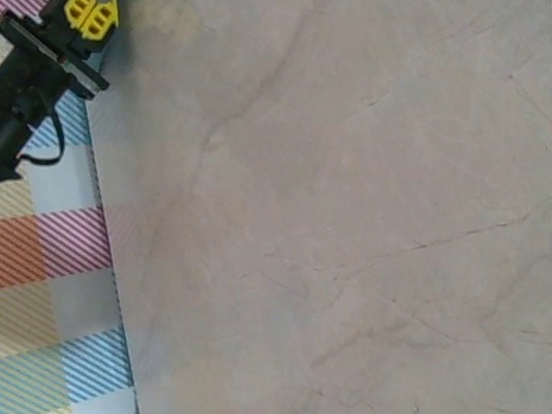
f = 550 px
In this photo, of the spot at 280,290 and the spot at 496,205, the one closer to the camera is the spot at 496,205.
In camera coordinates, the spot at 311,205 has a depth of 34.8 centimetres.
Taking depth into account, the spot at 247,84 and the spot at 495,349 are 24.2 centimetres apart.
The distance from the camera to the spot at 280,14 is 35.1 centimetres.
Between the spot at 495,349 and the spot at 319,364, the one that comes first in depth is the spot at 495,349.
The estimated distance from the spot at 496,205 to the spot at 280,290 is 18.9 centimetres.
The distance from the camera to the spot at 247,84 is 39.2 centimetres.
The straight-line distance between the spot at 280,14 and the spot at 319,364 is 22.8 centimetres.
